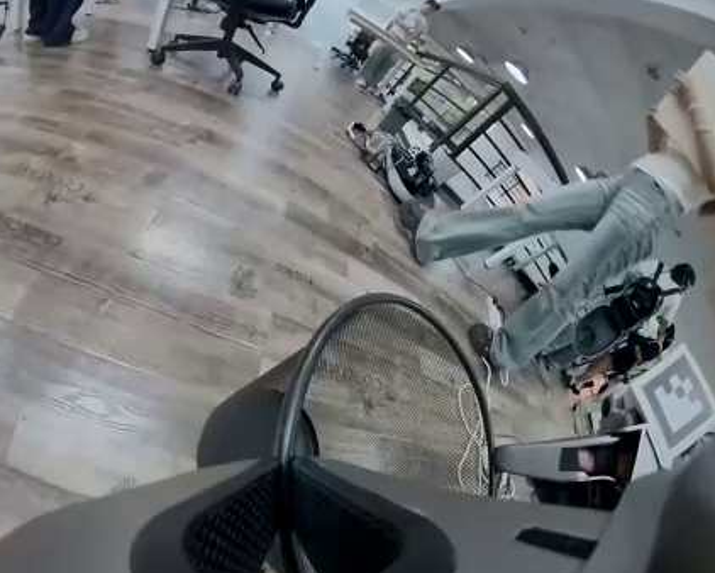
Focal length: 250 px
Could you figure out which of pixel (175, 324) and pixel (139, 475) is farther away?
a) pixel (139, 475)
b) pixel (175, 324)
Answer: b
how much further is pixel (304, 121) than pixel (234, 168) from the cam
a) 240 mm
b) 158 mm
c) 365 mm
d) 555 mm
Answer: d
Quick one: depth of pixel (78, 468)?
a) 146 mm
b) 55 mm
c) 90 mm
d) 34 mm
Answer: a
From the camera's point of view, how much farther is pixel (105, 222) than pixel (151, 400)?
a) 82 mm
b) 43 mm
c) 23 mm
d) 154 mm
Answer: a
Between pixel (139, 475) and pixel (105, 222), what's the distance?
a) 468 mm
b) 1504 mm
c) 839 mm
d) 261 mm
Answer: a
